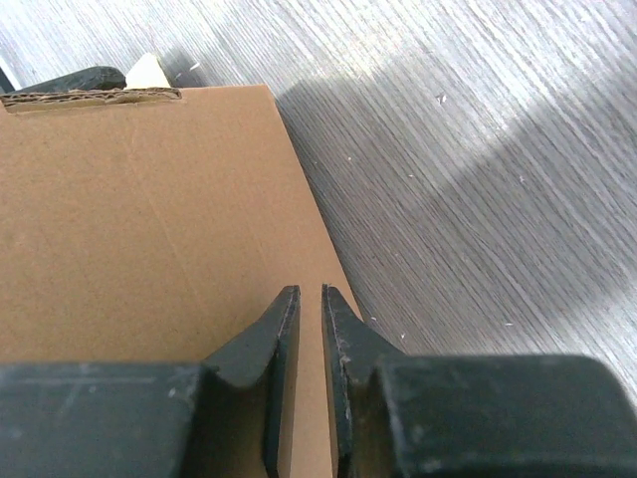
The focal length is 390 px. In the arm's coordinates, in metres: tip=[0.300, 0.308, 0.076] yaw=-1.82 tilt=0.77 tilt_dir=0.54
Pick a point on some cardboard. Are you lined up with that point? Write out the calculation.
Cardboard: pixel (157, 218)
Where the gripper would land if lowered straight down: (382, 240)
Gap right in the picture ≈ -0.021 m
Gap up in the picture ≈ 0.036 m
Picture right, in the arm's axes = (cos(yaw), sin(yaw)) = (cos(-1.82), sin(-1.82)) = (-0.247, -0.969)
Picture up, in the arm's axes = (-sin(yaw), cos(yaw)) = (0.969, -0.247)
Move = gap right * picture right + gap up * picture up = -0.021 * (-0.247, -0.969) + 0.036 * (0.969, -0.247) = (0.040, 0.011) m
Goal = tip + move = (0.300, 0.308) + (0.040, 0.011) = (0.340, 0.319) m
Length of the move = sqrt(0.040^2 + 0.011^2) = 0.041 m
Lined up (within 0.02 m)? 0.041 >= 0.02, so no
